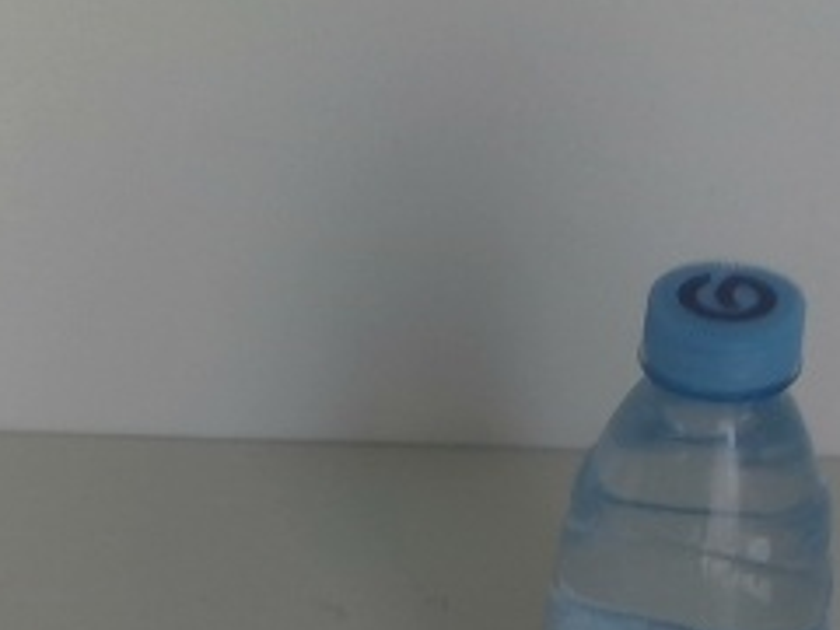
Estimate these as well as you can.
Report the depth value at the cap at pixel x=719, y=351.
Depth: 33.0 centimeters.

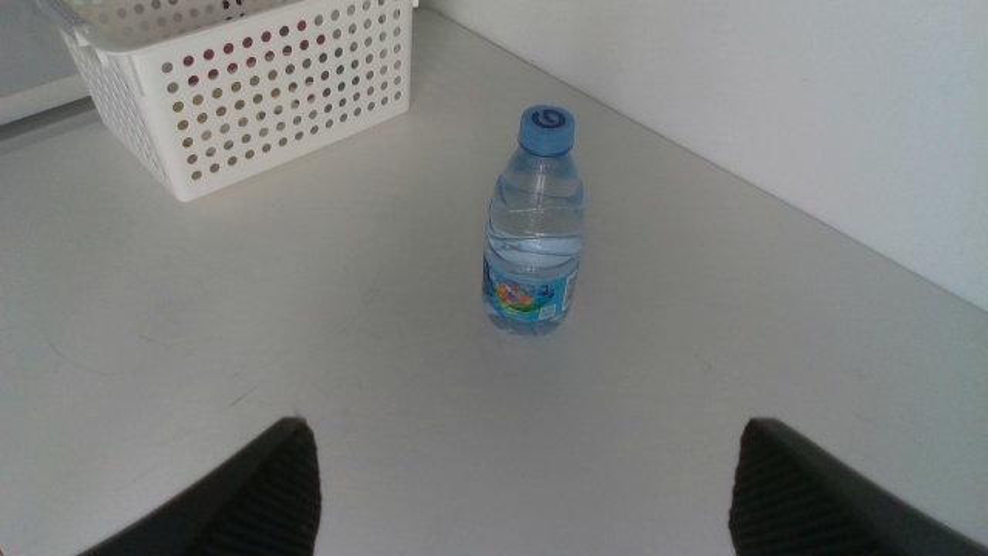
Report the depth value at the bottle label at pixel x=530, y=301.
Depth: 46.4 centimeters.

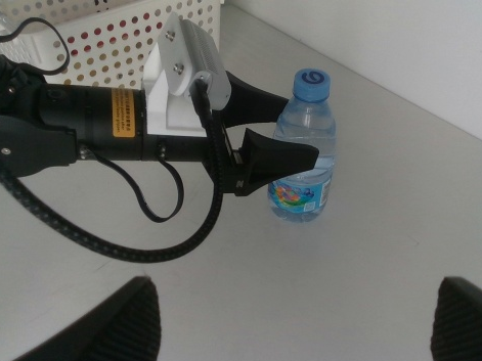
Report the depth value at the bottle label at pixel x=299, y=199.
Depth: 46.4 centimeters.

